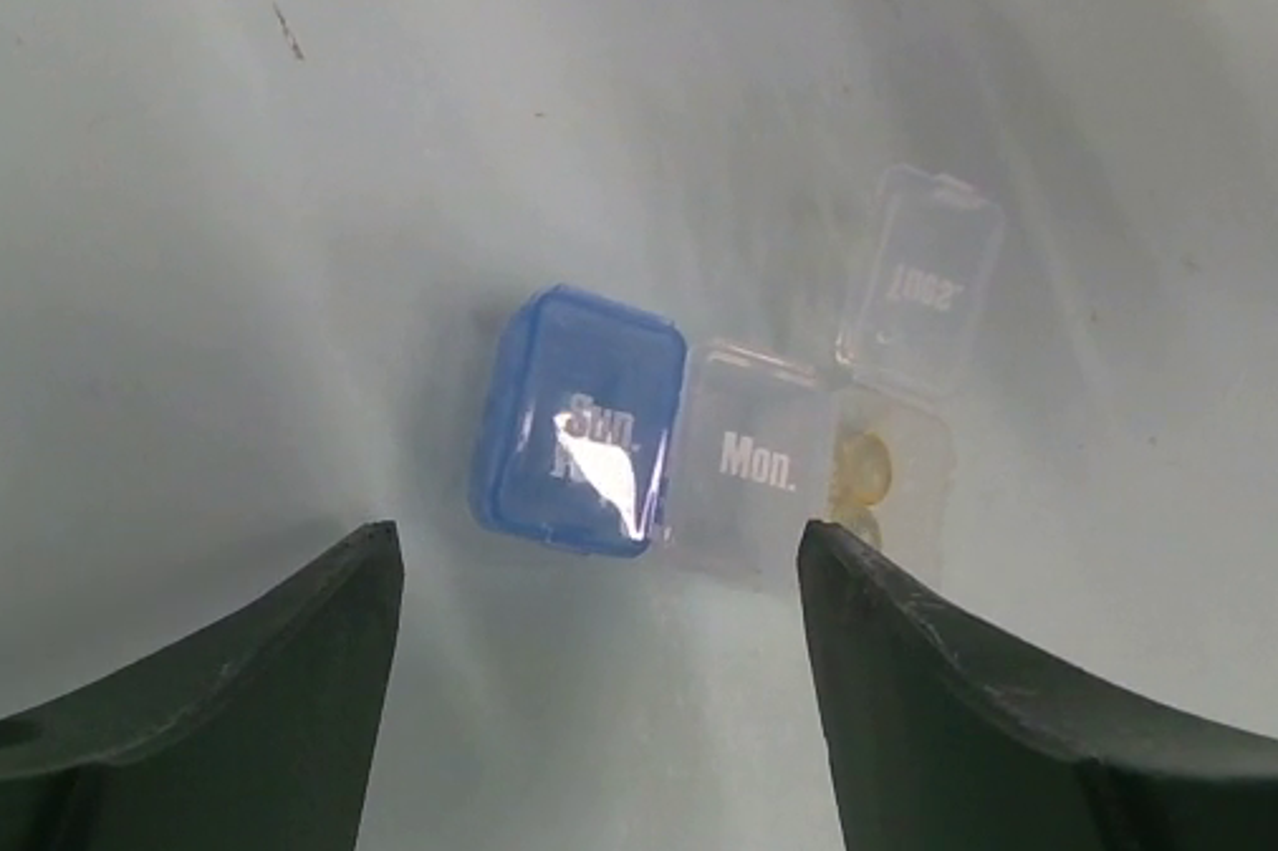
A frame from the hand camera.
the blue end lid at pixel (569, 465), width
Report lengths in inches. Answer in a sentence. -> The width across the blue end lid at pixel (569, 465) works out to 1.1 in.
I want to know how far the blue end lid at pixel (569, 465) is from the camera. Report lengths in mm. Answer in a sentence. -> The blue end lid at pixel (569, 465) has a depth from the camera of 148 mm.
